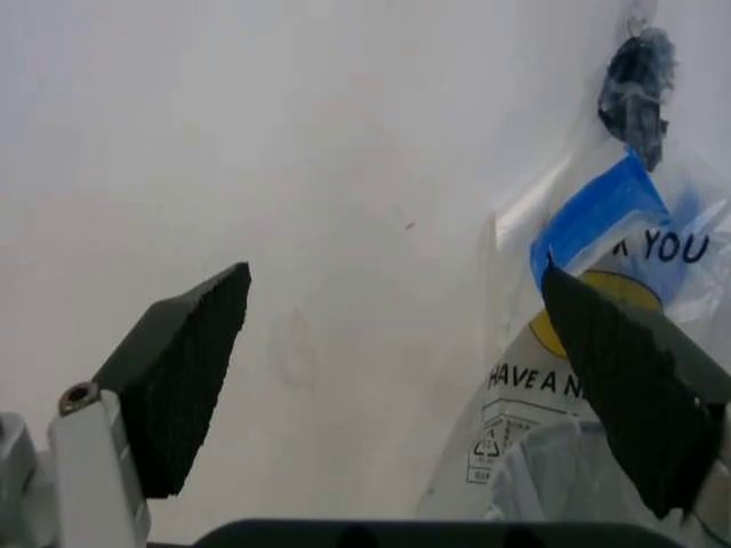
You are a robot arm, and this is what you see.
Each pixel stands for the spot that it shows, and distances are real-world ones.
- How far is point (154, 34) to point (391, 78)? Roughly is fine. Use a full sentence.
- Measured point to point, point (154, 34) and point (391, 78) are 27 centimeters apart.
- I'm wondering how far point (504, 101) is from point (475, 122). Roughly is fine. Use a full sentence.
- The estimated distance from point (504, 101) to point (475, 122) is 4 centimeters.
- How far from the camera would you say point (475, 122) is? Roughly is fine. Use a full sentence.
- By my estimate, point (475, 122) is 43 centimeters from the camera.
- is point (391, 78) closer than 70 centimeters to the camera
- Yes.
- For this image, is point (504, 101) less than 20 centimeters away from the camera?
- No.
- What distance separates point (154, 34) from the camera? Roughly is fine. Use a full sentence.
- Point (154, 34) is at a depth of 41 centimeters.
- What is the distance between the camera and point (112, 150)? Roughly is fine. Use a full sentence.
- In this image, the depth of point (112, 150) is roughly 44 centimeters.
